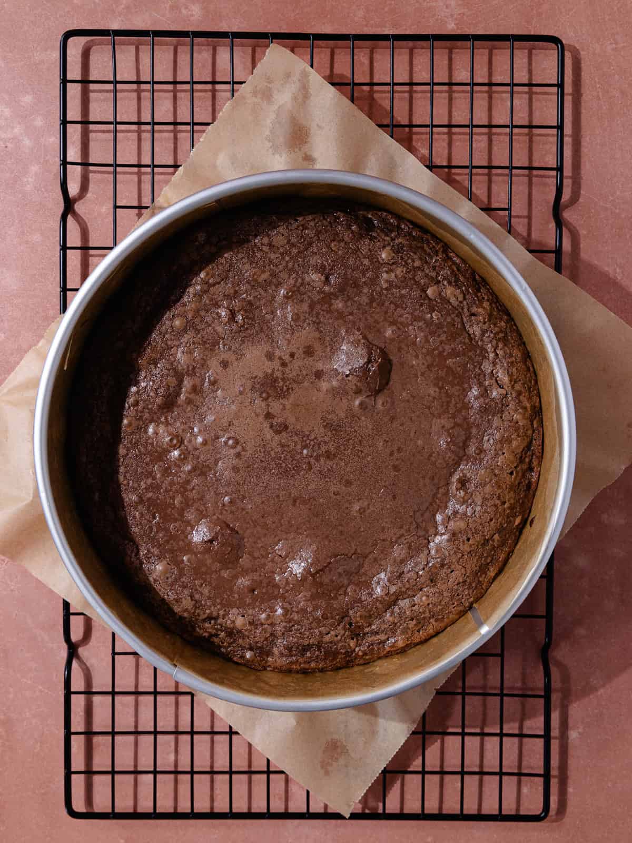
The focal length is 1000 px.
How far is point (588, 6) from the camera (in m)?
0.53
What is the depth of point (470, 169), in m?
0.51
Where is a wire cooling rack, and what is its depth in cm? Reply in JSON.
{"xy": [107, 195], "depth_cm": 53.2}
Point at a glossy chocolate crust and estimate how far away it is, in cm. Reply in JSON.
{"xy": [304, 436], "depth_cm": 46.4}
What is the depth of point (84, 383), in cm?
46.5
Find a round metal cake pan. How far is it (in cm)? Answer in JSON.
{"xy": [358, 675], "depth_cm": 46.5}
